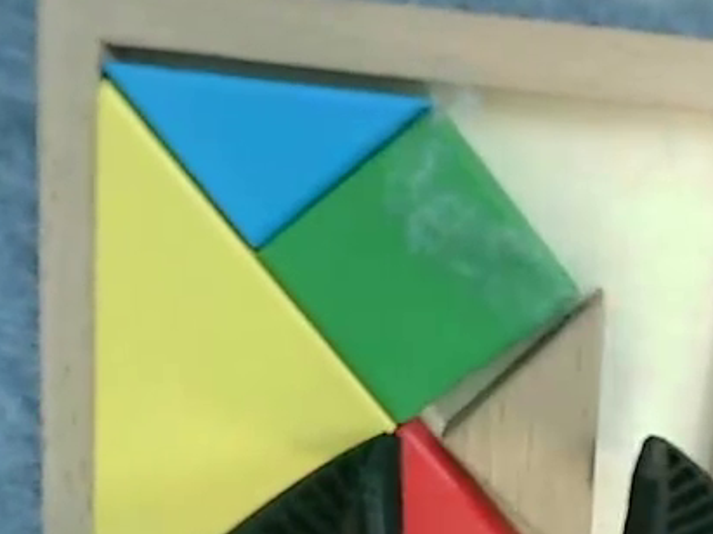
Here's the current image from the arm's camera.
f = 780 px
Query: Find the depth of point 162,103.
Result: 12.0 centimeters
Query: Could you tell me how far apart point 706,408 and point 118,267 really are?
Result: 9.5 centimeters
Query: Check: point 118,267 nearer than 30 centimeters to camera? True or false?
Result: true
